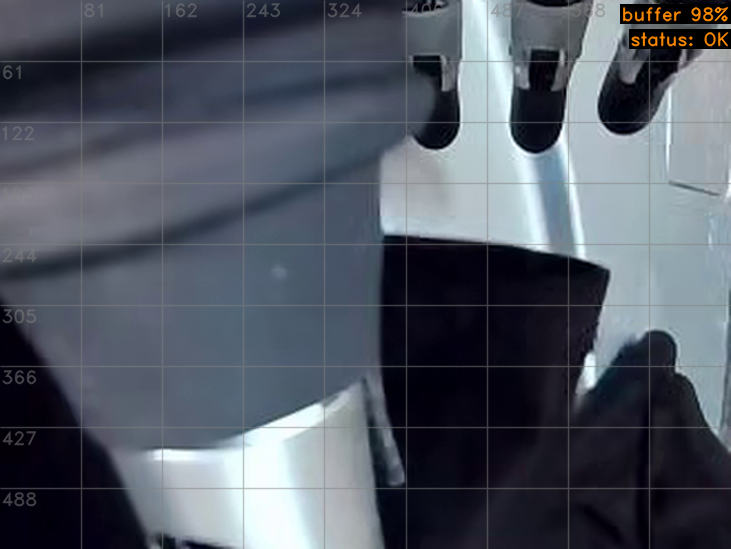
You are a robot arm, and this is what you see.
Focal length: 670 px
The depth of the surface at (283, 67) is 49 mm.
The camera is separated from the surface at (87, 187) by 49 mm.
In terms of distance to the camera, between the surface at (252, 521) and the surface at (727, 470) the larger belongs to the surface at (727, 470).
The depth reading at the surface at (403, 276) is 158 mm.
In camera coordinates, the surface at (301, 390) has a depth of 61 mm.
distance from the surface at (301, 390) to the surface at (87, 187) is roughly 24 mm
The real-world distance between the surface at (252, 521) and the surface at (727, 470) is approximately 214 mm.
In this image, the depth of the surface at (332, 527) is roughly 67 mm.
